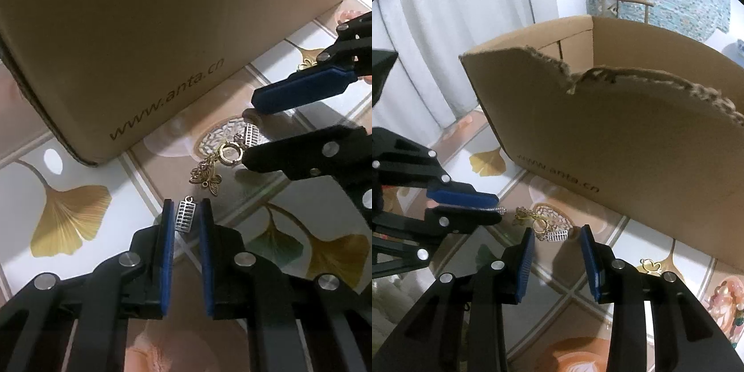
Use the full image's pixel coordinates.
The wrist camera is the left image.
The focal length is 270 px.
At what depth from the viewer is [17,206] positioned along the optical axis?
13.3cm

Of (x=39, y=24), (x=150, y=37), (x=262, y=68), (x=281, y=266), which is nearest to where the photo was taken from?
(x=39, y=24)

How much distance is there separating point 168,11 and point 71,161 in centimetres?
9.6

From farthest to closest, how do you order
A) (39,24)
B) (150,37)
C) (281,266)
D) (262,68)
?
(262,68) > (281,266) > (150,37) > (39,24)

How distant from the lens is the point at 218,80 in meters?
0.152

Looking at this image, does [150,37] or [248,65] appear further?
[248,65]

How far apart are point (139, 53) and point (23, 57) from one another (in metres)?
0.044

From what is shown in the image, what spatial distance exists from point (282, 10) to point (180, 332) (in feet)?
0.605

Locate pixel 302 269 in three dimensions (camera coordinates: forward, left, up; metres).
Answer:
(0.123, -0.057, -0.043)

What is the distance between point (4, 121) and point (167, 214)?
0.432ft

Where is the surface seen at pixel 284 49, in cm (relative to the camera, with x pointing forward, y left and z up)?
(17.1, -7.2, 9.7)

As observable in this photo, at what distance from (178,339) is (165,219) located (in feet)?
0.191

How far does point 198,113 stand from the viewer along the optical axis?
0.153 meters

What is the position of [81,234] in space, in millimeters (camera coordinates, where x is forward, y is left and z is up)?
(129, 52, -26)

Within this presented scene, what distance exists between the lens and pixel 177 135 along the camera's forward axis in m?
0.148

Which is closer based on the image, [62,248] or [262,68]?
[62,248]

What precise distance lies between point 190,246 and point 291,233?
0.051 m

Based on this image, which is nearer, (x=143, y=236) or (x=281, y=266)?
(x=143, y=236)

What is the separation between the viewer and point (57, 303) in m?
0.069

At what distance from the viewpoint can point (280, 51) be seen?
0.561ft

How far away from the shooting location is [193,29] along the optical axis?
99mm

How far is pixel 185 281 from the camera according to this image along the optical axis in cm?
12.2

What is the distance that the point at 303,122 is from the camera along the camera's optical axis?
0.150 m
